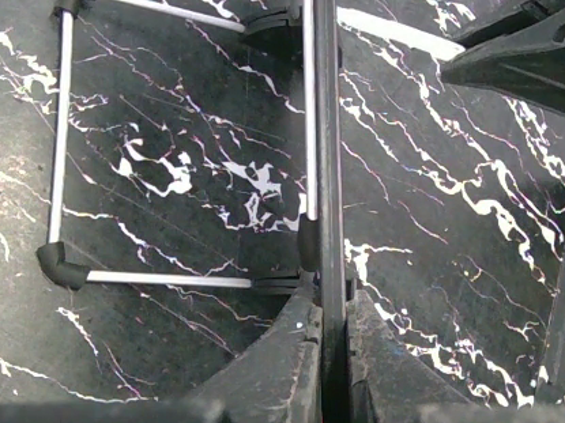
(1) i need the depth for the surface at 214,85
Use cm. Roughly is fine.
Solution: Roughly 35 cm.
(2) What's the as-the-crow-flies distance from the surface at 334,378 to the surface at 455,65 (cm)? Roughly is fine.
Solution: Roughly 22 cm.
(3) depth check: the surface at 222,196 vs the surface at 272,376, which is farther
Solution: The surface at 222,196.
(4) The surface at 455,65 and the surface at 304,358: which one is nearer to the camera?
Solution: The surface at 304,358.
